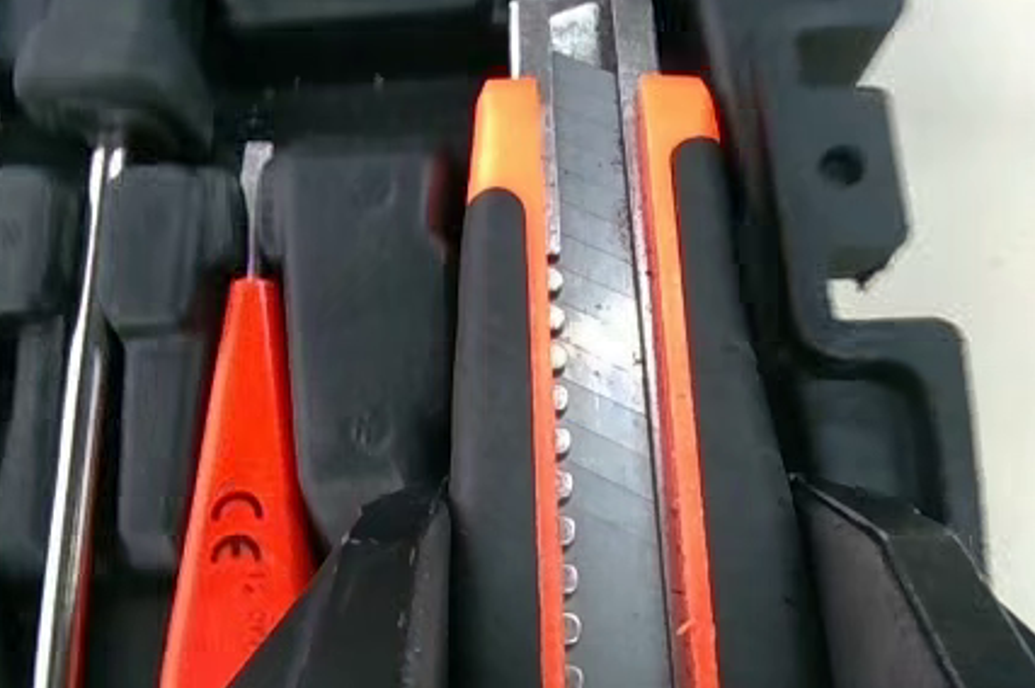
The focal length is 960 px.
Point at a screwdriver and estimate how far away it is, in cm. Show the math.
Pixel: (246, 568)
Edge pixels: (195, 489), (303, 506)
Apparent size = √((303 - 195)² + (506 - 489)²) = 109 px
Actual size ≈ 1.2 cm
Depth = focal length × actual size / apparent size = 960 × 1.2 / 109 = 10.6 cm
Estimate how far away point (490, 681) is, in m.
0.080
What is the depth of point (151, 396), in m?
0.109
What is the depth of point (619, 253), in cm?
9.7
